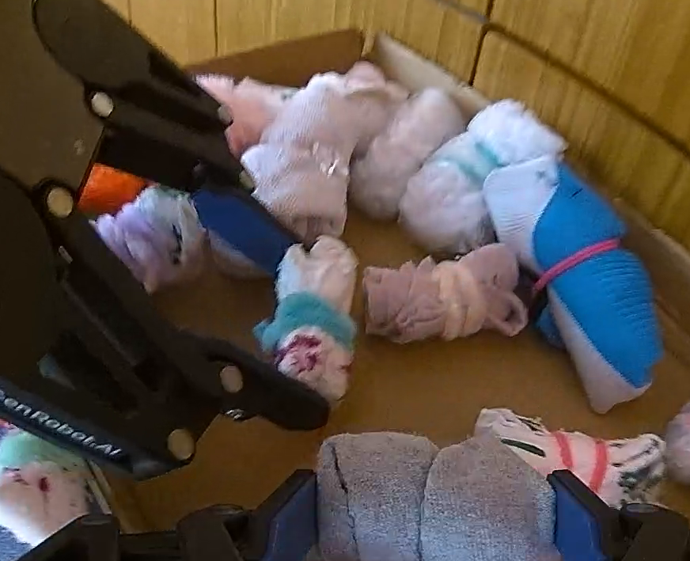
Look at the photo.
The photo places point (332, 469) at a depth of 5 inches.
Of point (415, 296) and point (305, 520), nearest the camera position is point (305, 520).
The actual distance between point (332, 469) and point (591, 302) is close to 5 inches.
